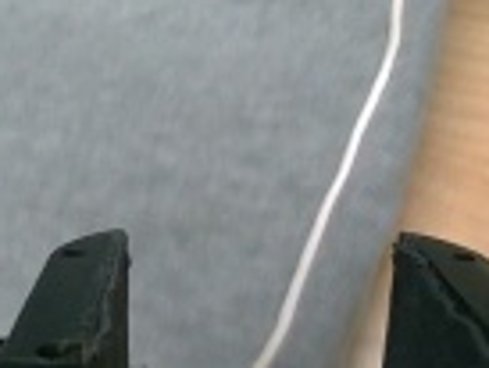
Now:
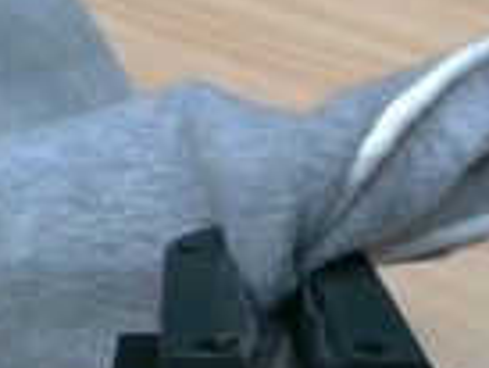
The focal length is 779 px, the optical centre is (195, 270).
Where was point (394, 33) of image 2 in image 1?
out of view
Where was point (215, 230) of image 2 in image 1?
moved
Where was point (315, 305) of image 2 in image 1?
on the gripper
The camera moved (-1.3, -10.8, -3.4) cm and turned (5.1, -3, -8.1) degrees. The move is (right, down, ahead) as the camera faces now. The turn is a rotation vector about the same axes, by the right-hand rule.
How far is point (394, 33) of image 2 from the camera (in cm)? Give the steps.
Same point in image 1: out of view, so can't triangulate
Depth by eye ~ 37.0 cm
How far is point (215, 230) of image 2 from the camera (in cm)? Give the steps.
Same point in image 1: it moved, so can't triangulate
Depth by eye ~ 10.5 cm
